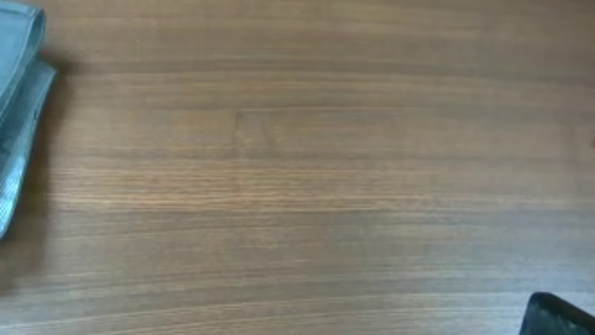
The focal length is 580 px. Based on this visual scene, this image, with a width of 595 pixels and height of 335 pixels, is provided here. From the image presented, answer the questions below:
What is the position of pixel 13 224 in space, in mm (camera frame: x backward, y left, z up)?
(-474, 239, -49)

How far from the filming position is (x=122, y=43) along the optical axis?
1.849 ft

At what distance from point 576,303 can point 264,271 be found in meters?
0.303

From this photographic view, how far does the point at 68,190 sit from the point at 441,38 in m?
0.437

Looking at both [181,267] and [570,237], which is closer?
[181,267]

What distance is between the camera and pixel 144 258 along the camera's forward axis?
495 millimetres

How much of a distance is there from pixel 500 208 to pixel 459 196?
0.044 m

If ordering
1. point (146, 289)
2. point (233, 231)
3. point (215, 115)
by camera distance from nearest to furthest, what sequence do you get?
point (146, 289) → point (233, 231) → point (215, 115)

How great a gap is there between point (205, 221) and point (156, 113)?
0.376ft

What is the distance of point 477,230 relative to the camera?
1.935 ft

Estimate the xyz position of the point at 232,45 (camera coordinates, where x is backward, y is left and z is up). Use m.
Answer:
(-0.596, 0.069, 0.127)

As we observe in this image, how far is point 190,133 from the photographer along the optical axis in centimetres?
54.8

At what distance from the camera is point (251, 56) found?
59.7 cm

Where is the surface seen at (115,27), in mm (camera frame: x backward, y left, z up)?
(-568, 185, 142)

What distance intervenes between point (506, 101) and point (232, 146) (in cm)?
31.5

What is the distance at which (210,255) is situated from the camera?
511mm

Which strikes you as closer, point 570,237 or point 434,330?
point 434,330

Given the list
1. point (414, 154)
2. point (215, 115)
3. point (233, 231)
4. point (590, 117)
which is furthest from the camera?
point (590, 117)

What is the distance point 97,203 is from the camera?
500mm

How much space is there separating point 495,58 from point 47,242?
0.516 meters

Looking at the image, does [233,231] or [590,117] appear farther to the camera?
[590,117]

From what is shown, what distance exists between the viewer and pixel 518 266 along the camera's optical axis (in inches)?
23.12

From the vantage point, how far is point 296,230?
541 mm
